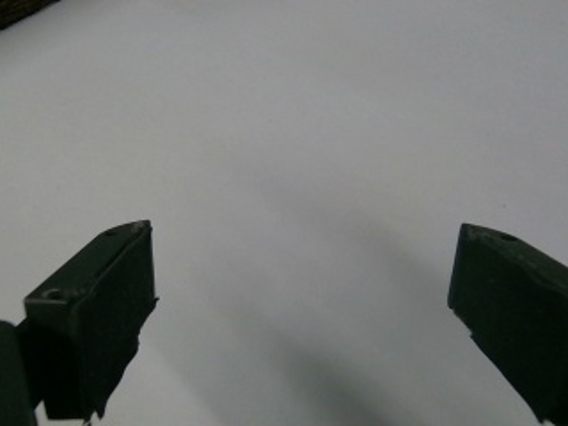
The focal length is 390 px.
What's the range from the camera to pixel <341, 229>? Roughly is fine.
0.18 m

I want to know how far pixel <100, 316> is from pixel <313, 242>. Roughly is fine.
0.12 m

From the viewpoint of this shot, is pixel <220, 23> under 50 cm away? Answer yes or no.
yes

